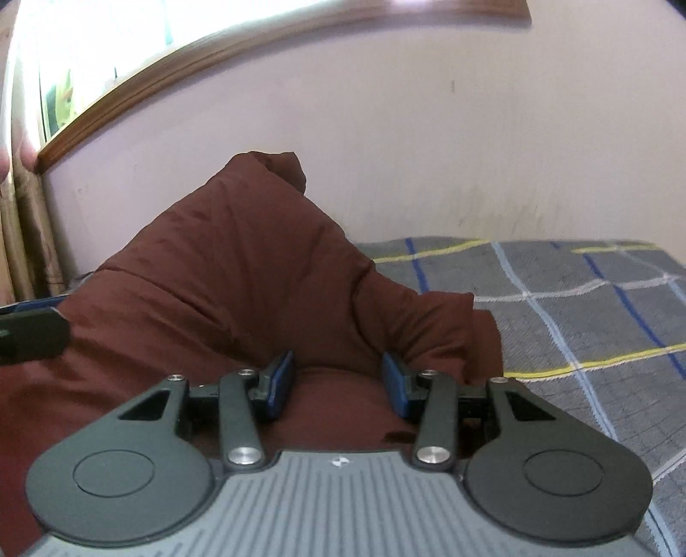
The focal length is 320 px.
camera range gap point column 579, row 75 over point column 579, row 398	0.105 metres.
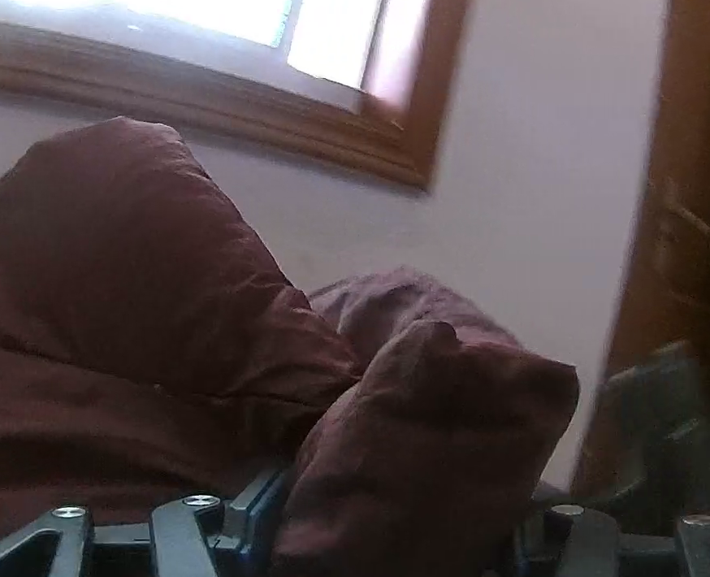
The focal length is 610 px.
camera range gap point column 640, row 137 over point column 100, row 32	0.398 metres.
